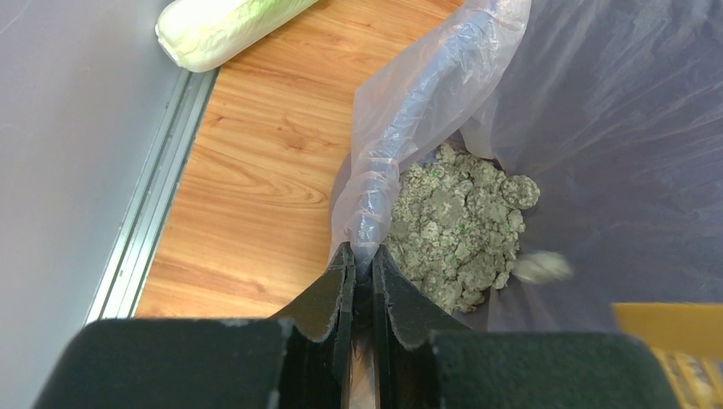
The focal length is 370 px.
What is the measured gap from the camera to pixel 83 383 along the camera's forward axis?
0.031m

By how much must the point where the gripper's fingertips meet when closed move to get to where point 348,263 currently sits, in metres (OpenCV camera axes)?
(-0.005, 0.000, -0.033)

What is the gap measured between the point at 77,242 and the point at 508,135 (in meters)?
0.422

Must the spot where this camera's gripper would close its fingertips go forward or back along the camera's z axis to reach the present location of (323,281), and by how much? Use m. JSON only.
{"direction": "back", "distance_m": 0.048}

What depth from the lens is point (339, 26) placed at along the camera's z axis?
1.544ft

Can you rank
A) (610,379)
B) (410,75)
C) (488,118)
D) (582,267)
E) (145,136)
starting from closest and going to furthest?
1. (610,379)
2. (410,75)
3. (582,267)
4. (488,118)
5. (145,136)

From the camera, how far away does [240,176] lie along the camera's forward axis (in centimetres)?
41.5

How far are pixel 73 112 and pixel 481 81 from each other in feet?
1.079

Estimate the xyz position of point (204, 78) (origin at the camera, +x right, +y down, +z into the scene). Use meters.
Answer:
(-0.195, -0.155, 0.435)

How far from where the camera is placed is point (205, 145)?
415mm

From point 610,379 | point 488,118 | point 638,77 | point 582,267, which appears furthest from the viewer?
point 488,118

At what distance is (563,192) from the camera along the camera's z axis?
0.317 meters

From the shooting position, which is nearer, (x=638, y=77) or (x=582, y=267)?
(x=638, y=77)

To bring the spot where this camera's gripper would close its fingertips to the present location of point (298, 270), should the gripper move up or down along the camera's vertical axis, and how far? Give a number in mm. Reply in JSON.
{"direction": "down", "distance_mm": 50}

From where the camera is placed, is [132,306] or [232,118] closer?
[132,306]

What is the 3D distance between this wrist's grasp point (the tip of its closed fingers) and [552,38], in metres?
0.217

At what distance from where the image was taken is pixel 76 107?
30.2cm

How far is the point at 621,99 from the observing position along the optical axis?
246mm

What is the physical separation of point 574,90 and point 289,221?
299mm

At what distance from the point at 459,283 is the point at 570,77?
21.0 cm

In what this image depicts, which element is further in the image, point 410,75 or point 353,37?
point 353,37

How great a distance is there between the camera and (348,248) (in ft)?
0.426

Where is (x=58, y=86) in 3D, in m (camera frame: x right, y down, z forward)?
(-0.237, -0.094, 0.278)

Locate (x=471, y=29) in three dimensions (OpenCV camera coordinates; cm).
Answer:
(3.7, -6.5, 13.2)

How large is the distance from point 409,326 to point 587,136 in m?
0.273

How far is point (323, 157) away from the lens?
435 millimetres

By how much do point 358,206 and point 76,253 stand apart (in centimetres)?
36.1
